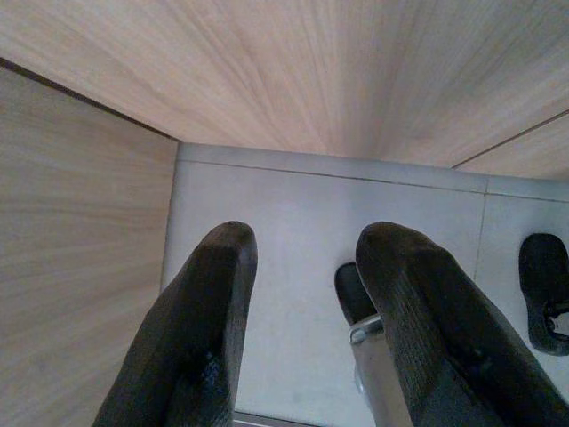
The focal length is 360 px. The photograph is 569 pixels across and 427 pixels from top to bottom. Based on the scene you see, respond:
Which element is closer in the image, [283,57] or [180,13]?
[180,13]

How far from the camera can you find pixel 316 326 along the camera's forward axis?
0.679 m

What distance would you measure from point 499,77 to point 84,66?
1.049 ft

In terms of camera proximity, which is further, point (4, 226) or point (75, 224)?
point (75, 224)

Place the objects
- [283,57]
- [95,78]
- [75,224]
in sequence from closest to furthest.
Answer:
1. [283,57]
2. [95,78]
3. [75,224]

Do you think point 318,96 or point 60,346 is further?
point 60,346

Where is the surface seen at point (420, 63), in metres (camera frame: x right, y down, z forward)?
(0.079, -0.087, 0.211)

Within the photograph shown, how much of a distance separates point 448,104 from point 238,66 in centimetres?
16.2

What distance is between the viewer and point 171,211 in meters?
0.719

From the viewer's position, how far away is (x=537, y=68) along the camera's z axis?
0.196m

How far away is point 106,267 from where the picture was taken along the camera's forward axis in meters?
0.536

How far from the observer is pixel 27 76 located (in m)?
0.372

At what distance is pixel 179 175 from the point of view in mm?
714

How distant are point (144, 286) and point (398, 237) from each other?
65.1 cm

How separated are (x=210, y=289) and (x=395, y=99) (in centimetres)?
26.2

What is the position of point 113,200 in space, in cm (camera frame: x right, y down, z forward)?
(-25.8, -1.6, 53.3)

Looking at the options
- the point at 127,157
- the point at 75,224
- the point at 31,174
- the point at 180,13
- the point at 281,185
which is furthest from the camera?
the point at 281,185

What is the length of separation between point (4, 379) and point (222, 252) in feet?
1.519

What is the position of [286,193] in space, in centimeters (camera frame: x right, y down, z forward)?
(-0.1, -3.4, 68.4)

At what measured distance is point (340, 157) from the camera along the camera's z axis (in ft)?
2.185

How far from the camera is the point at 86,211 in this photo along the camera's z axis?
48.0cm

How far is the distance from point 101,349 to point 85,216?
0.716 ft

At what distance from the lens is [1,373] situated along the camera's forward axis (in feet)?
1.269
